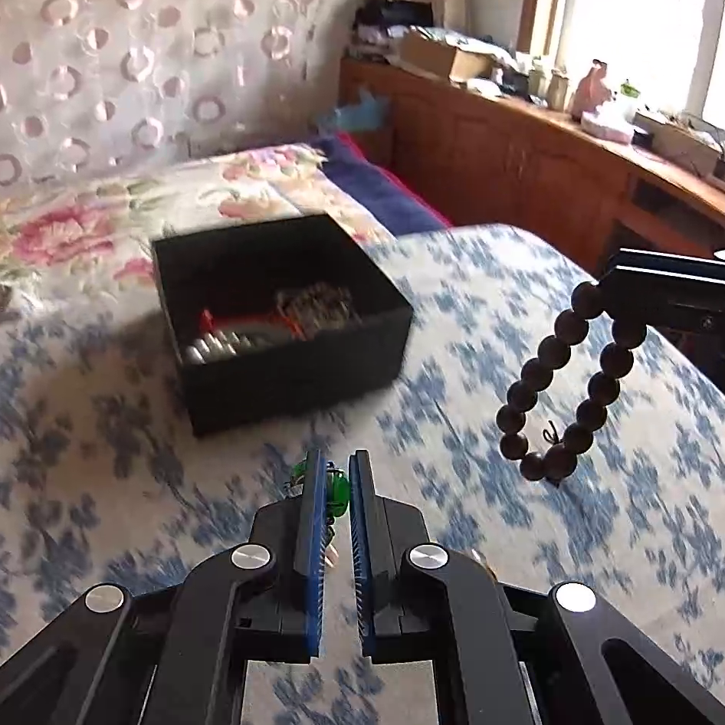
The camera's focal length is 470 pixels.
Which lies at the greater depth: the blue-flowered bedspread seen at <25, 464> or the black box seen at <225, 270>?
the black box
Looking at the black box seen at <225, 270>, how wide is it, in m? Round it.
approx. 0.14m
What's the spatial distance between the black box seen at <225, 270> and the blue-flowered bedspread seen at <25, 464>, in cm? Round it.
approx. 18cm
